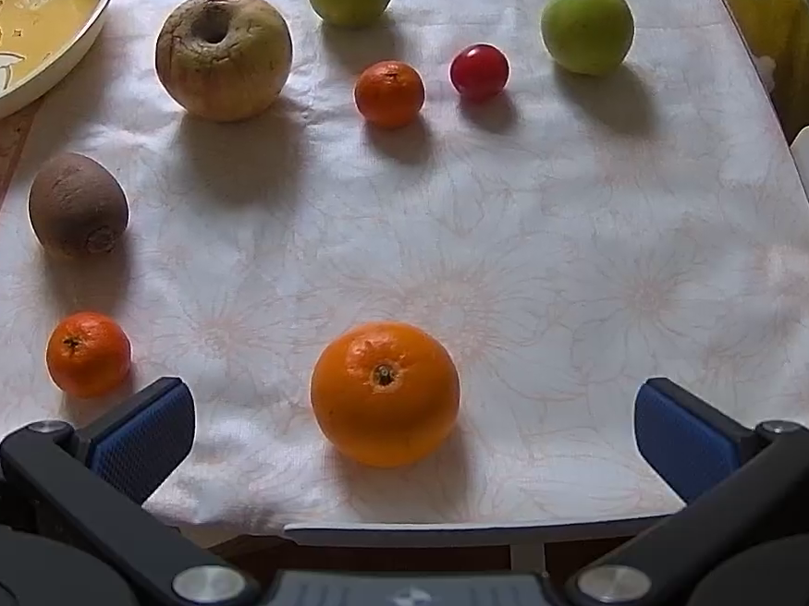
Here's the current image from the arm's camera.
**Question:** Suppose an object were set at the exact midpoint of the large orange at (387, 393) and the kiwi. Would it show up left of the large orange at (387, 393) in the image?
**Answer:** yes

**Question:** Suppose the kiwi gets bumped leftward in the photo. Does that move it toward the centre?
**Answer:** no

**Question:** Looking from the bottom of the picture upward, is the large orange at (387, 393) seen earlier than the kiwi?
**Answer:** yes

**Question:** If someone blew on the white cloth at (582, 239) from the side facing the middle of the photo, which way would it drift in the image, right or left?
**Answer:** right

